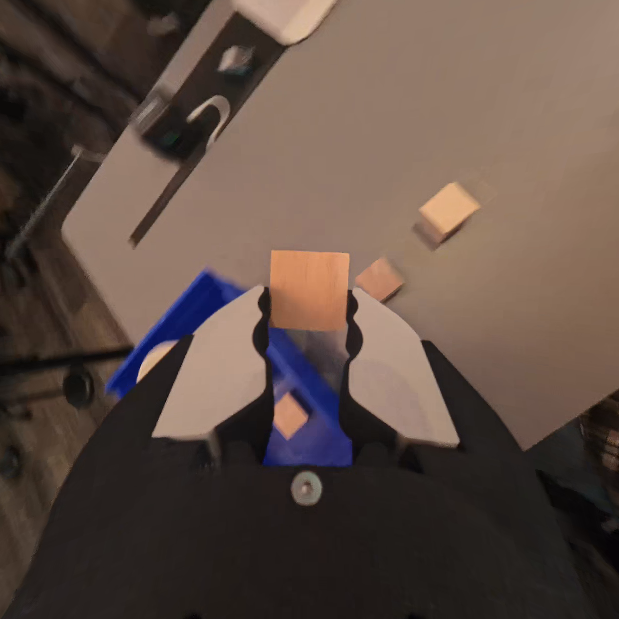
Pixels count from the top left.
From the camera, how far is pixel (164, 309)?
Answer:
433 mm
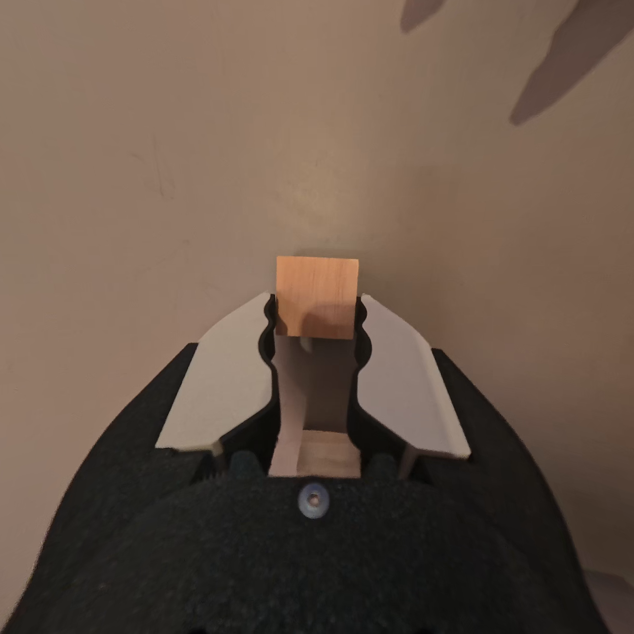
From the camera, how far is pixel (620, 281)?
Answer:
156 mm
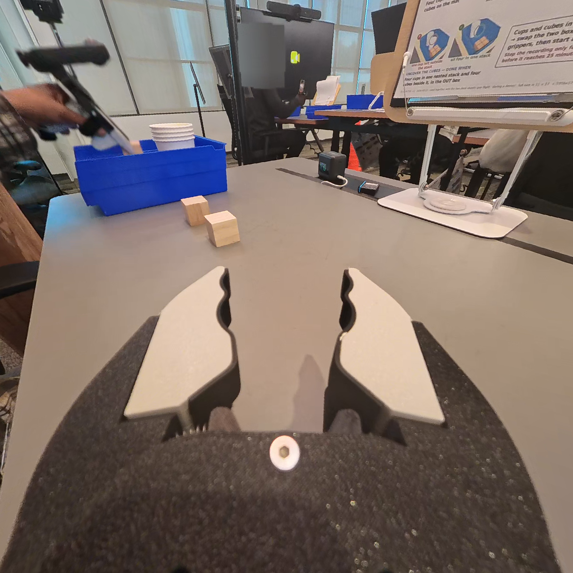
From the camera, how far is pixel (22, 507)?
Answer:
45 mm
